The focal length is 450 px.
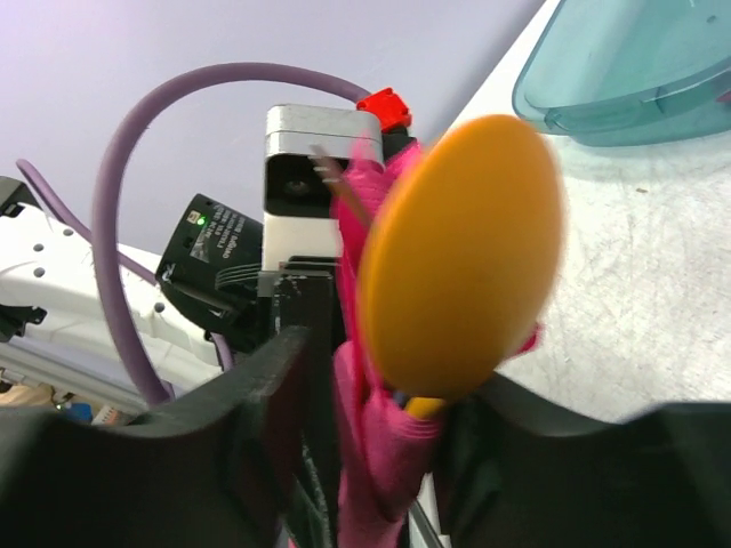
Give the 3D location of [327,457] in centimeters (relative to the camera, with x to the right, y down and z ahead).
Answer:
(-1.2, 6.2, 15.1)

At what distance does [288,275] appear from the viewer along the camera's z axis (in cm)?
16.7

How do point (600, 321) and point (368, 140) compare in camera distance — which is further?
point (600, 321)

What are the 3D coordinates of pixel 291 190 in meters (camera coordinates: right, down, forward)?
(-0.027, -0.031, 0.170)

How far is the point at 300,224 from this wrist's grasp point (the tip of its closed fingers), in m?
0.058

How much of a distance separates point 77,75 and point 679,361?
71.6 cm

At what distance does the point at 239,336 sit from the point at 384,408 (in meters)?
0.214

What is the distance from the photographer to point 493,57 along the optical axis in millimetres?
758

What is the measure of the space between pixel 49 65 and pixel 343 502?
26.17 inches

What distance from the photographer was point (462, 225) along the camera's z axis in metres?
0.061

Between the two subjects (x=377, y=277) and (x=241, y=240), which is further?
(x=241, y=240)

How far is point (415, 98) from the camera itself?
738mm

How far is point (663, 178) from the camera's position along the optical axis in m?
0.393

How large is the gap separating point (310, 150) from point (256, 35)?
565 mm

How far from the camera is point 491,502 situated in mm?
62

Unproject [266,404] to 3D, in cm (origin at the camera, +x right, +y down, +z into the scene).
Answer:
(-1.8, 2.4, 8.3)

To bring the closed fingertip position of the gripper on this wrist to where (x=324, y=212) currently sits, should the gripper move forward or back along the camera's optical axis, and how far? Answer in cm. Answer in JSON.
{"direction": "forward", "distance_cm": 3.7}

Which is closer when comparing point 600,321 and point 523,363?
point 600,321

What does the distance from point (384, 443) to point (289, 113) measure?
113mm

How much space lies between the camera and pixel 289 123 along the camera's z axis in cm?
15.4

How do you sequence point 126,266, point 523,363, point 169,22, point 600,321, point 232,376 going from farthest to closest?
point 169,22 → point 523,363 → point 600,321 → point 126,266 → point 232,376

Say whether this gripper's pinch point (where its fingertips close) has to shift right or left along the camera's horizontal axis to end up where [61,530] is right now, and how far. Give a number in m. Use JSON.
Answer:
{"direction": "left", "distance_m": 0.020}

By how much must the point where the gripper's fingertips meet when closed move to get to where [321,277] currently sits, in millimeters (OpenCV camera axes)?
(-13, -17, 18)

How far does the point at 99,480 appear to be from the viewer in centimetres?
3.8

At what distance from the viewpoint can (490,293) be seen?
0.067 metres

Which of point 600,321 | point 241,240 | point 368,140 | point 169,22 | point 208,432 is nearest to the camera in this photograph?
point 208,432

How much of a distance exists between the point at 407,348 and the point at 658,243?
0.378 meters
